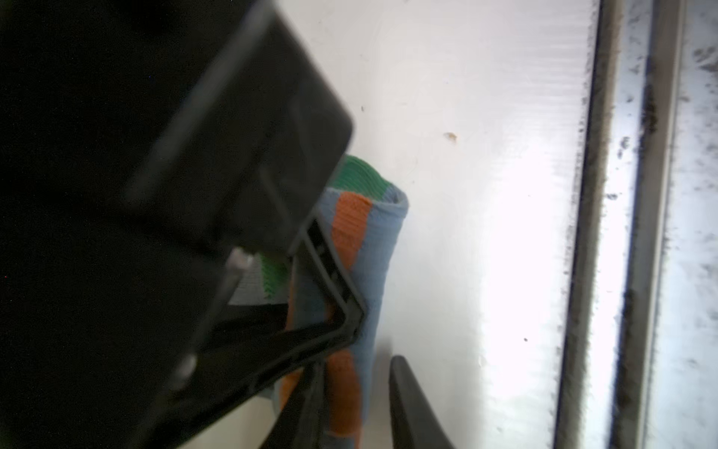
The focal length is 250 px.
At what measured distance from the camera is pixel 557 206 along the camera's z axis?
99 mm

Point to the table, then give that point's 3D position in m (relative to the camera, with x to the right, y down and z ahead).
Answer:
[485,175], at (0.054, -0.019, 0.106)

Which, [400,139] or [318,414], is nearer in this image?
[318,414]

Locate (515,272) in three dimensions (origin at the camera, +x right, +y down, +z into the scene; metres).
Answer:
(0.064, 0.018, 0.102)

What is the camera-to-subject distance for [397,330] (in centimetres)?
11.3

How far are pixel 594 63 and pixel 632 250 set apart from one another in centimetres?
6.9

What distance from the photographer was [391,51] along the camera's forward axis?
0.120 m

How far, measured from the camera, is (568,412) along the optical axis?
95mm

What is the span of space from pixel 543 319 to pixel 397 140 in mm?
92

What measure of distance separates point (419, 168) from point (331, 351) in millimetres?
79

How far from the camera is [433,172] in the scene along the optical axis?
11.2 centimetres

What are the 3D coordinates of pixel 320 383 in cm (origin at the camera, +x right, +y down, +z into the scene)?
(-1.2, 4.7, 7.8)

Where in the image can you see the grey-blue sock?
[373, 252]

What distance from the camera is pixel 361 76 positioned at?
123 mm

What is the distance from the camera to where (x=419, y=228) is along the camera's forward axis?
0.112 m

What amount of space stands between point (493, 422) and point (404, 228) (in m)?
0.082

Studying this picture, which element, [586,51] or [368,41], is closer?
[586,51]

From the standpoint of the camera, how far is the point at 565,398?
9.5cm
